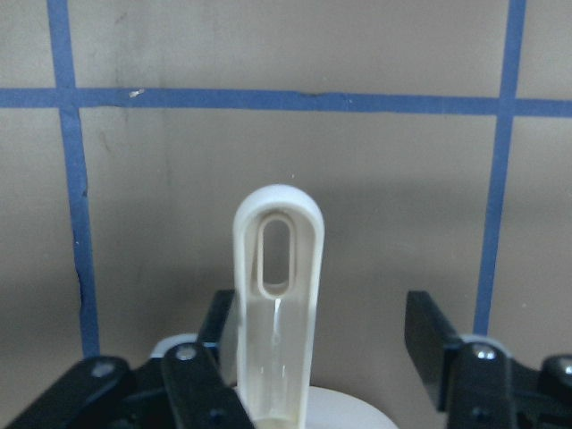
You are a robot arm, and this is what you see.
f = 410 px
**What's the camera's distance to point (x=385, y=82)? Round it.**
The camera is 23cm from point (x=385, y=82).

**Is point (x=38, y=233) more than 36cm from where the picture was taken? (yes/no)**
No

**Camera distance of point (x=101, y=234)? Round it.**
Approximately 23cm.

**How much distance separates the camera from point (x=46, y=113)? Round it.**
I'd estimate 22cm.

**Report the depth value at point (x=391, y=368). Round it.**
Around 25cm.

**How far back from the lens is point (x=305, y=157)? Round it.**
Roughly 23cm.

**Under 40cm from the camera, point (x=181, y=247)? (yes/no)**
Yes

